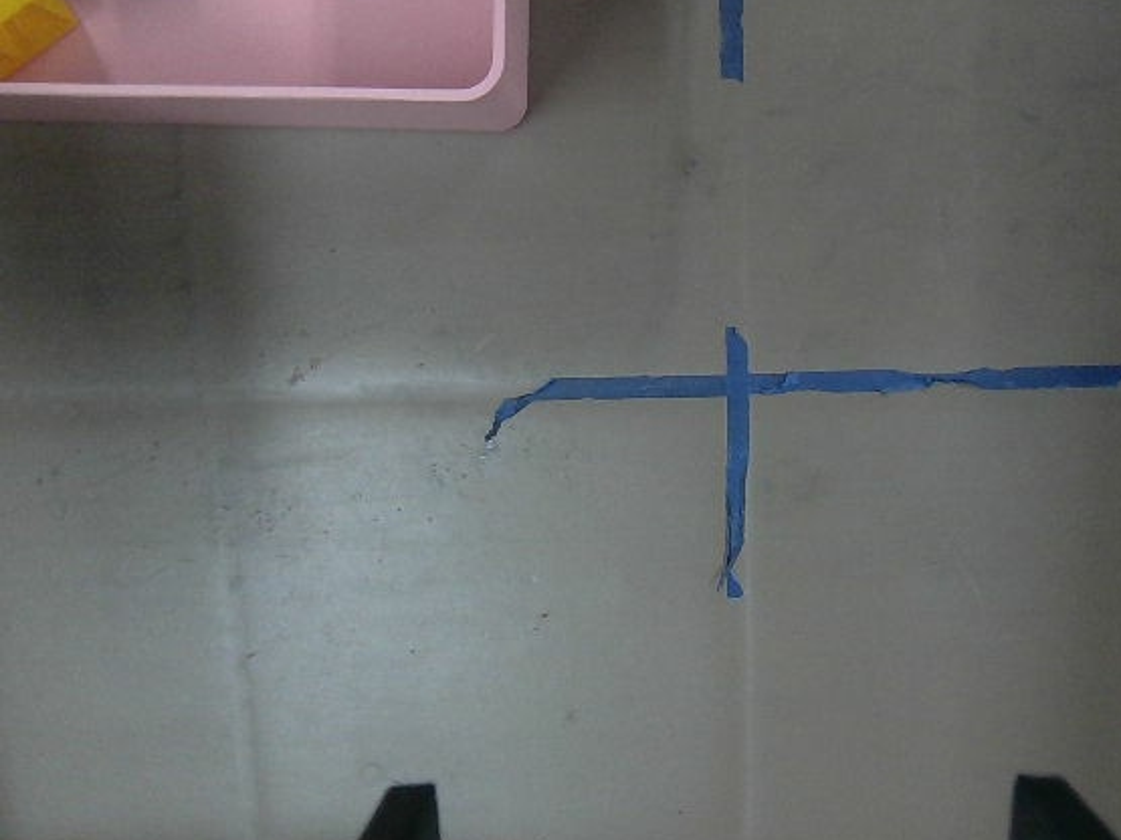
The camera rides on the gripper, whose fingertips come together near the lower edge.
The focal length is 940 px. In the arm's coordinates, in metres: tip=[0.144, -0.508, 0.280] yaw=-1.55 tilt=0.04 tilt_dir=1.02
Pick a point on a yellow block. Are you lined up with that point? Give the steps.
Yellow block: at (37, 17)
Where the gripper would land: (699, 536)
Gap right in the picture ≈ -0.273 m
Gap up in the picture ≈ 0.232 m
Picture right, in the arm's axes = (cos(yaw), sin(yaw)) = (cos(-1.55), sin(-1.55)) = (0.021, -1.000)
Picture up, in the arm's axes = (-sin(yaw), cos(yaw)) = (1.000, 0.021)
Move = gap right × picture right + gap up × picture up = -0.273 × (0.021, -1.000) + 0.232 × (1.000, 0.021) = (0.226, 0.278) m
Goal = tip + move = (0.144, -0.508) + (0.226, 0.278) = (0.370, -0.230) m
Distance to move = √(0.226² + 0.278²) = 0.358 m
Lined up (within 0.02 m)? 0.358 ≥ 0.02, so no
